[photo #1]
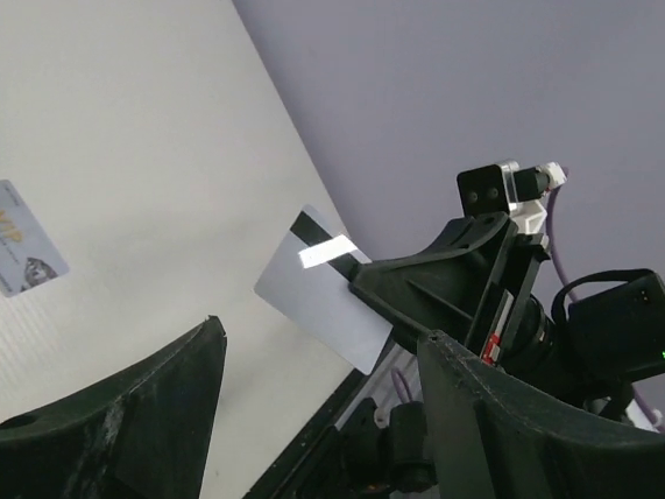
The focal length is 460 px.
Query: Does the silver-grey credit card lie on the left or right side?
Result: left
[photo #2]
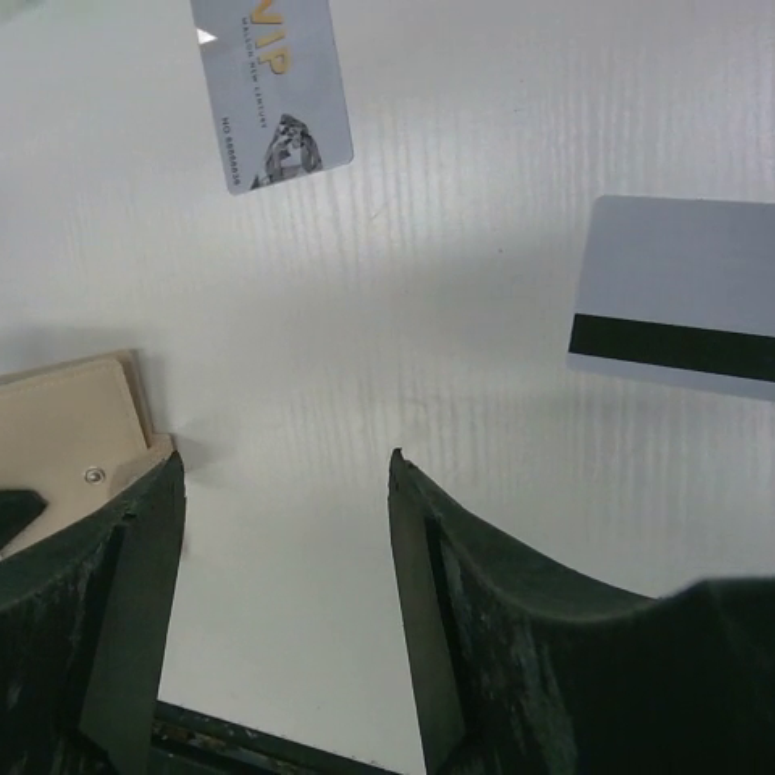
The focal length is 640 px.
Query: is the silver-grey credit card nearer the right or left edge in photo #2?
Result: left
